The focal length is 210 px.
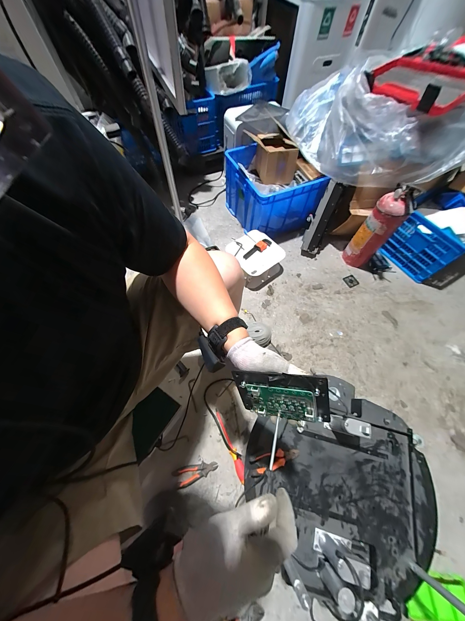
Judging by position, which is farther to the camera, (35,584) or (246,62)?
(246,62)

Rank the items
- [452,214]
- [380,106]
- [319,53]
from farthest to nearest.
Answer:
[319,53], [452,214], [380,106]

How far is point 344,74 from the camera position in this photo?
0.970 m

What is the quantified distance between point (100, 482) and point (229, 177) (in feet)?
4.544

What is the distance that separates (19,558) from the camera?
0.272 metres

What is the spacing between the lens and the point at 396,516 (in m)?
0.593

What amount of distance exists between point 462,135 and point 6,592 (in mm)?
1625

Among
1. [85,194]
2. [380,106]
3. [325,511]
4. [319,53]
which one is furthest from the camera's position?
[319,53]

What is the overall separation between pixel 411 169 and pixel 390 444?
1060mm

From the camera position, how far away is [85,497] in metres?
0.354

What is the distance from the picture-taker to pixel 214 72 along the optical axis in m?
1.113

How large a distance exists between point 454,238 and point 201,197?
4.526 ft

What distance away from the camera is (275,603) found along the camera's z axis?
595mm

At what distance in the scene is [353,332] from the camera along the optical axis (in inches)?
39.43

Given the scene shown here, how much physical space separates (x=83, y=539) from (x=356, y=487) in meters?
0.684

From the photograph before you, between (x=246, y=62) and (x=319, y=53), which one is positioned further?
(x=319, y=53)

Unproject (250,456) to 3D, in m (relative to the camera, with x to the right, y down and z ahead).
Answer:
(0.051, 0.413, 0.595)

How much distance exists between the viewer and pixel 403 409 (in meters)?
0.842

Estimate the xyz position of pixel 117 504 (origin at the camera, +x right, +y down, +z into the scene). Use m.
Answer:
(-0.211, 0.356, 0.385)

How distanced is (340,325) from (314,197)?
2.211 ft

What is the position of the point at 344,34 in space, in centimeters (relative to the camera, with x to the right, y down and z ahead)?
(68.5, -168.1, 128.3)

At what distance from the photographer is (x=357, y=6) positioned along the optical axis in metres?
1.140

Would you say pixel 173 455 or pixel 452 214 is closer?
pixel 173 455
